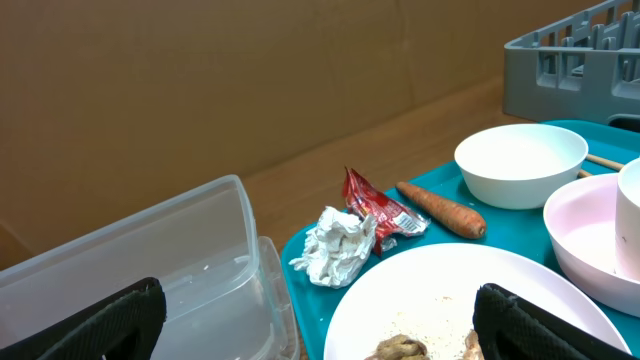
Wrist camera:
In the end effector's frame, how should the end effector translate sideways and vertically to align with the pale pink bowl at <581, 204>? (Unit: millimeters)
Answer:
Right by 220 millimeters, then down by 65 millimeters
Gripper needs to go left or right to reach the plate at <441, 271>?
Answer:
Right
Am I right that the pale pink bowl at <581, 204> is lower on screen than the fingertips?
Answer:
No
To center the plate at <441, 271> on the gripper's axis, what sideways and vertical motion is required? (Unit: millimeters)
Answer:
Right by 105 millimeters, then down by 123 millimeters
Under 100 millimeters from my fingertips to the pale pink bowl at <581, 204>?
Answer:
No
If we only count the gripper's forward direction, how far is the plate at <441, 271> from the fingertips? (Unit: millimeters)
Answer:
About 148 millimeters
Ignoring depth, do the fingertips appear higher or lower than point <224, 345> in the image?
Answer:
Higher
